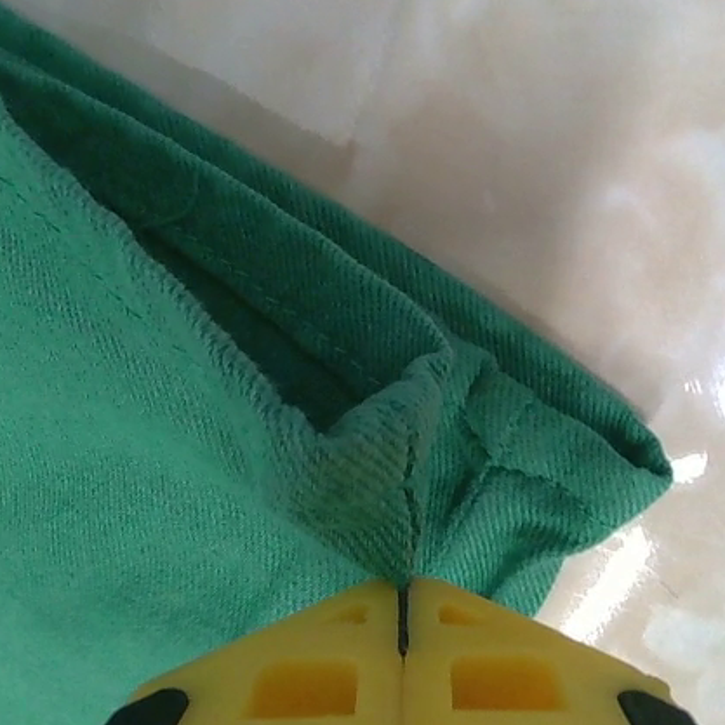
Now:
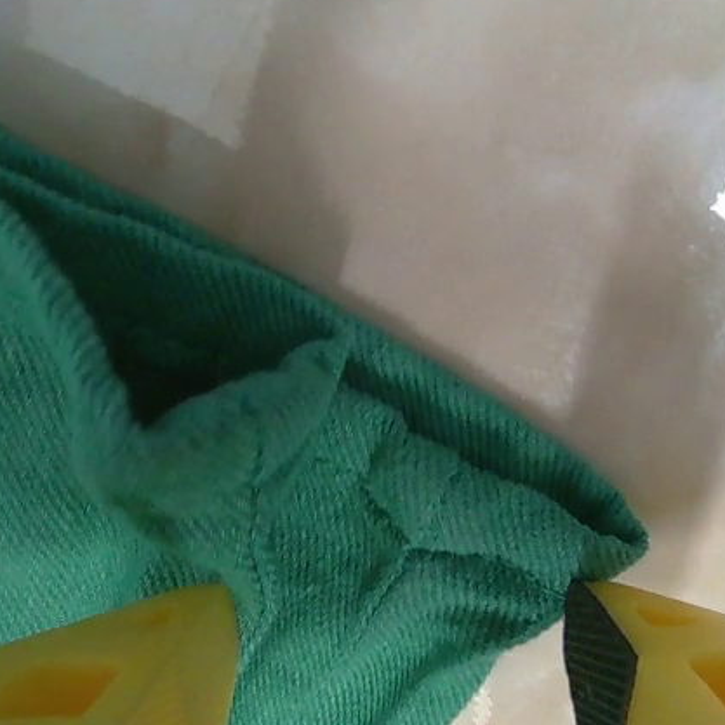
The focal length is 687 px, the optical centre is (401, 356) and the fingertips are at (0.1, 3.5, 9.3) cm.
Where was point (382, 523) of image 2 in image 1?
[472, 444]
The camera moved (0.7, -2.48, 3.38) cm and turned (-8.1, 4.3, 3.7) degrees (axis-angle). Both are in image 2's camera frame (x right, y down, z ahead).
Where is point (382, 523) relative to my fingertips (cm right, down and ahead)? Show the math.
Same point in image 1: (472, 444)
Lens distortion: small
With the camera's turn undone = (472, 444) rotated by (8.1, -4.3, -3.7) degrees = (422, 343)
Parallax in y = 343 − 523 = -180 px
Pixels from centre = 343 − 356 = -13 px
Depth = (focal length × move down − pixels from centre × move ahead) ÷ parallax = (687 × (-2.48) − (-13) × 3.38) ÷ (-180) = (-1703.76 − (-43.94)) ÷ (-180) = -1659.82 ÷ (-180) = 9.2 cm
Right of the camera = (x − centre x) × depth ÷ focal length = (382 − 401) × 9.2 ÷ 687 = -0.3 cm
Down from the camera = (y − centre y) × depth ÷ focal length = (523 − 356) × 9.2 ÷ 687 = 2.2 cm
From the fingertips = (right, down, depth) − fingertips = (-0.3, 2.2, 9.2) − (0.1, 3.5, 9.3) = (-0.4, -1.3, -0.1) cm
Would the fingertips close on that exact spot? maybe
